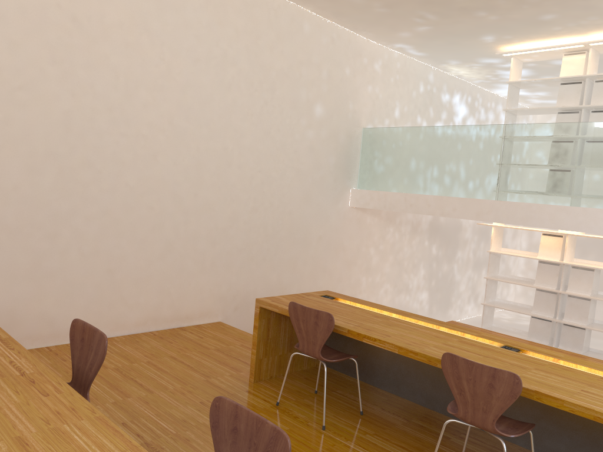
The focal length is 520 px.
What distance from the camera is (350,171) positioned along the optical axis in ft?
21.2

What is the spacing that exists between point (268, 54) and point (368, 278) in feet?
10.5

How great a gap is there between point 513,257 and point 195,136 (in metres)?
7.50

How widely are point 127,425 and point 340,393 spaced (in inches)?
57.1

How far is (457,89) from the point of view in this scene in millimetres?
8003

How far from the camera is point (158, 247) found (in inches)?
185

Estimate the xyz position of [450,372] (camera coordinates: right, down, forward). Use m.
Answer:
(0.71, 0.69, 2.48)

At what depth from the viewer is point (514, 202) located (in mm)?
5043

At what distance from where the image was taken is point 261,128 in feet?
17.7

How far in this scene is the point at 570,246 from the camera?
5939mm

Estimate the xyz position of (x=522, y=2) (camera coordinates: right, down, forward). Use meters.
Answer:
(2.06, -2.08, 4.86)

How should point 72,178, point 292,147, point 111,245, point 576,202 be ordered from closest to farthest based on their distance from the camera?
point 72,178
point 111,245
point 576,202
point 292,147

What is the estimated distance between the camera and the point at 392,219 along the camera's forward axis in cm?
719

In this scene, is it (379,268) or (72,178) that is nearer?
(72,178)

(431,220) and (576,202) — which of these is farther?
(431,220)

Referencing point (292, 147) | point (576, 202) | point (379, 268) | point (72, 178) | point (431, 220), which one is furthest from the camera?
point (431, 220)

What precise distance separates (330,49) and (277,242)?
7.51 ft

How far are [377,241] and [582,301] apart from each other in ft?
8.22

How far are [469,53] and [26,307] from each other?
5.72 meters

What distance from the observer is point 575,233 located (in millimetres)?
5765

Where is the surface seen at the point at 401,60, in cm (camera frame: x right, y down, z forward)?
(132, -220, 693)

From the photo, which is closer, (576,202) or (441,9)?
(576,202)

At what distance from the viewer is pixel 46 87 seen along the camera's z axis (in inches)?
154
